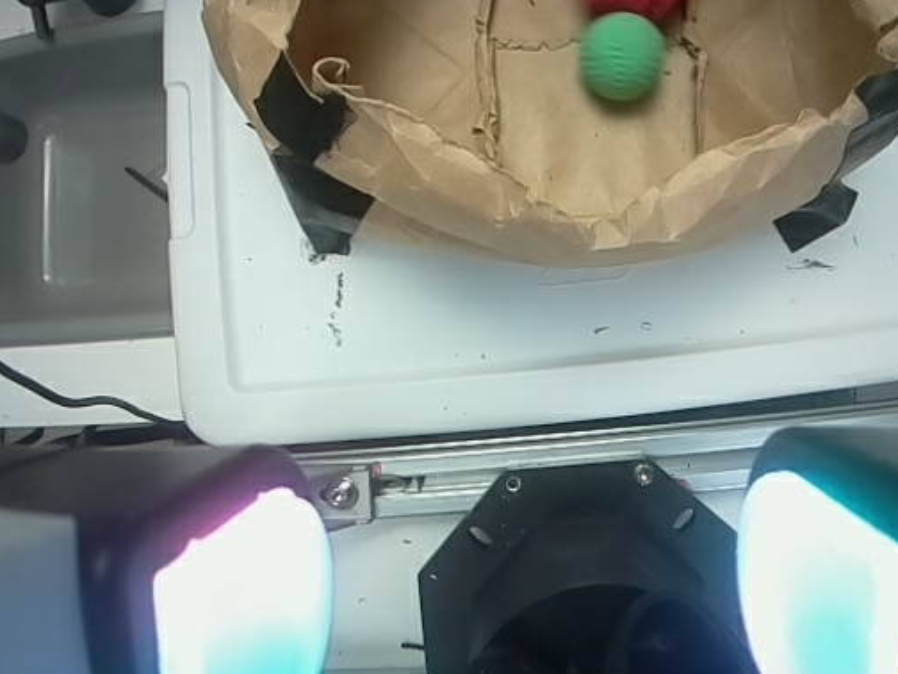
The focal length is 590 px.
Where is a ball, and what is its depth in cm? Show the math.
Pixel: (620, 57)
Edge pixels: (622, 13), (622, 102)
Size in pixels = 102 - 13 = 89 px
True size ≈ 4.0 cm
Depth = focal length · true size / size in pixels = 590 · 4.0 / 89 = 26.5 cm
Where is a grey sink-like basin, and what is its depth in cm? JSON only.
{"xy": [57, 197], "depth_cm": 31.3}
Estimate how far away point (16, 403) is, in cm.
29.4
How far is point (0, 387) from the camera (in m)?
0.29
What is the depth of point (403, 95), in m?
0.29
